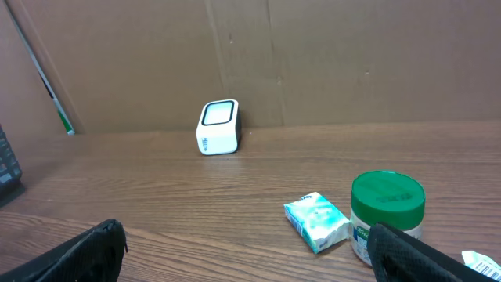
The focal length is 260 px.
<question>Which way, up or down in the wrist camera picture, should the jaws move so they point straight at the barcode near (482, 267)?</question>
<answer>Head down to aim at the barcode near (482, 267).</answer>
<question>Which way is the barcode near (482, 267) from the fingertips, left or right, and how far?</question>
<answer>About 19.5 centimetres right, I think.</answer>
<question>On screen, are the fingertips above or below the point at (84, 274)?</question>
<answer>In the frame, the fingertips are above the point at (84, 274).</answer>
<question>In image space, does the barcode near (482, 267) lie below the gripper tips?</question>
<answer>Yes.</answer>
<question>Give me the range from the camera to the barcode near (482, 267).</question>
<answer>The barcode near (482, 267) sits about 21.1 centimetres away.</answer>
